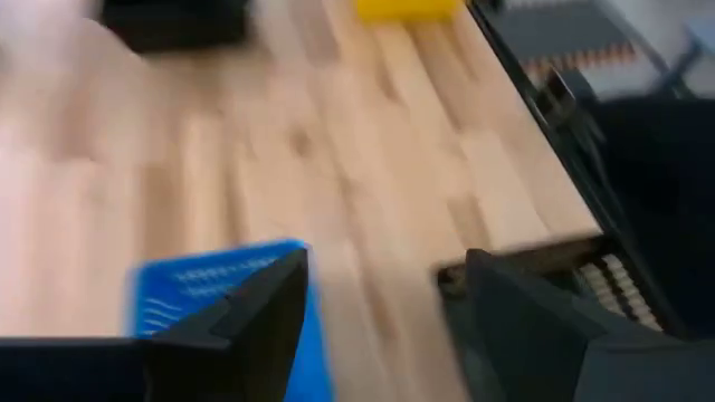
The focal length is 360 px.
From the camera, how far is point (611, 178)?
35.4 cm

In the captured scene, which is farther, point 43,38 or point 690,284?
point 43,38

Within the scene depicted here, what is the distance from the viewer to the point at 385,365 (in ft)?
0.850

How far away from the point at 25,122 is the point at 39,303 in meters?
0.185

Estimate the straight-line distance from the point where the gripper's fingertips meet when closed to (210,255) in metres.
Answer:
0.158

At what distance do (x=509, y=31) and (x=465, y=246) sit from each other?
30.6cm

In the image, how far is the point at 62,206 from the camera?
0.298 metres

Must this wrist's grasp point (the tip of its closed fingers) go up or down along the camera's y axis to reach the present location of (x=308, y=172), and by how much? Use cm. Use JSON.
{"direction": "up", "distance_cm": 4.8}

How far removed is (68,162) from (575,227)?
45.9cm

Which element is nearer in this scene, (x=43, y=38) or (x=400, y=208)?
(x=400, y=208)

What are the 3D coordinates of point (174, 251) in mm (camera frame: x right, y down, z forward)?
(-148, 38, 287)

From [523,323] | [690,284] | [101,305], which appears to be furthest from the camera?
[690,284]

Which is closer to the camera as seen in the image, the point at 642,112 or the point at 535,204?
the point at 535,204

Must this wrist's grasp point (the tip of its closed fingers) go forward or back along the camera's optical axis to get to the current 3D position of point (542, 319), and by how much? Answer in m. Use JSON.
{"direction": "back", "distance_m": 0.040}

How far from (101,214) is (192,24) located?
0.703 ft

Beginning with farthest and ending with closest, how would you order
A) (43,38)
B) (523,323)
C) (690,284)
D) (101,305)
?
(43,38)
(690,284)
(101,305)
(523,323)

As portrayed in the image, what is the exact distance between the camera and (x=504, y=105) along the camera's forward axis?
0.392 meters

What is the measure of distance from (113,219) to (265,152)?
13.7cm

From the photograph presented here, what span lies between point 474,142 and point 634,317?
202 millimetres

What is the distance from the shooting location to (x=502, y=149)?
0.362m

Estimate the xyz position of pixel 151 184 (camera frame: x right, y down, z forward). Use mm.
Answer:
(-182, -17, 314)

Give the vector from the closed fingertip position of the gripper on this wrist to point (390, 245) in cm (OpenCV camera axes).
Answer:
(1.5, 1.5, 19.4)

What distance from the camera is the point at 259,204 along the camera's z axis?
12.31 inches

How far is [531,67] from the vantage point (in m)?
0.424

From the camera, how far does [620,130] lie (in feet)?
1.258

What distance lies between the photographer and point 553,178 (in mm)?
351

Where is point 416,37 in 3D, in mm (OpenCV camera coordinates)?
(67, -200, 433)
